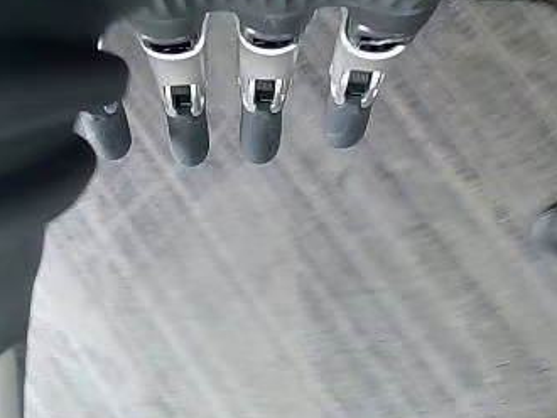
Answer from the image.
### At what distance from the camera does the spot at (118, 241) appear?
Around 0.743 m

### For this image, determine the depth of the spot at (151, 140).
Around 0.692 m

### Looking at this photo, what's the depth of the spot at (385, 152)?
Around 0.606 m

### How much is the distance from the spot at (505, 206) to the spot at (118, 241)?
Around 0.491 m

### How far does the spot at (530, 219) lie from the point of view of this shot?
Around 0.582 m

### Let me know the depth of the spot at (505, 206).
Around 0.586 m

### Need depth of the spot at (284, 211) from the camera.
Around 0.655 m

